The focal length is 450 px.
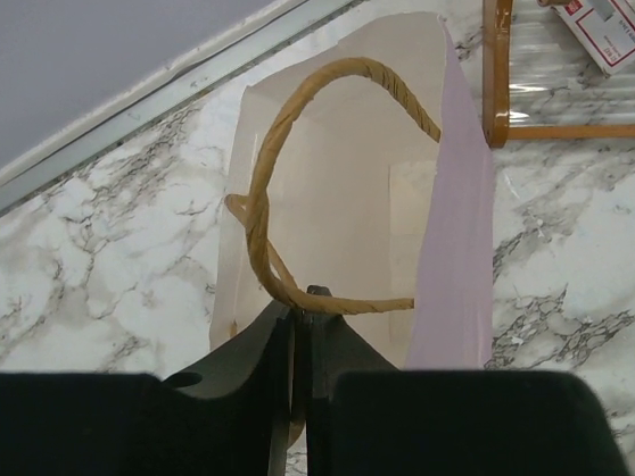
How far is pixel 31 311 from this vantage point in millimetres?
423

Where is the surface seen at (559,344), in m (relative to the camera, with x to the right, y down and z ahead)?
(0.190, 0.084, 0.344)

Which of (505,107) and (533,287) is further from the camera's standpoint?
(533,287)

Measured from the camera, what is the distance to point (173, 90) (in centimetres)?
40.4

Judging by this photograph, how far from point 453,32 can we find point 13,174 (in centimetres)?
42.6

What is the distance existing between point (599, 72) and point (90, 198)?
17.48 inches

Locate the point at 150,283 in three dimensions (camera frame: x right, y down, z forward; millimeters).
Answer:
(-150, 41, 402)

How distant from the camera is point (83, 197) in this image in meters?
0.415

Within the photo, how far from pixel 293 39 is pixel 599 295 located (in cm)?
32.6

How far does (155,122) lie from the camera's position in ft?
1.328

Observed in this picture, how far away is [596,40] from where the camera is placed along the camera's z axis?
1.040ft

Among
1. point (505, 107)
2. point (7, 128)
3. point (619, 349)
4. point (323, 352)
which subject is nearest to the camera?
point (323, 352)

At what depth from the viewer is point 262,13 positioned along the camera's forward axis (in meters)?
0.389

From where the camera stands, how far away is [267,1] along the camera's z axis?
0.385 meters

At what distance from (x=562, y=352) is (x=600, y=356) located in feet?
0.091

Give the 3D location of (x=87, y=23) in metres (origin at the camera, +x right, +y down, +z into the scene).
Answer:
(-0.164, -0.153, 0.317)

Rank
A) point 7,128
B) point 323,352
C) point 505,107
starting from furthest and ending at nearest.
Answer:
point 7,128
point 505,107
point 323,352

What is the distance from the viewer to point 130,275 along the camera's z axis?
15.98 inches

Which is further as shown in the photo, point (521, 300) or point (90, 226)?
point (90, 226)

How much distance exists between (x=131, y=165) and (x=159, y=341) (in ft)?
0.530

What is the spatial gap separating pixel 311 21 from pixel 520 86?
0.596 feet

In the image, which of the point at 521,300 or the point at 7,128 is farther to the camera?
the point at 7,128

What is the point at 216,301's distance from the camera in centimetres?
39.2
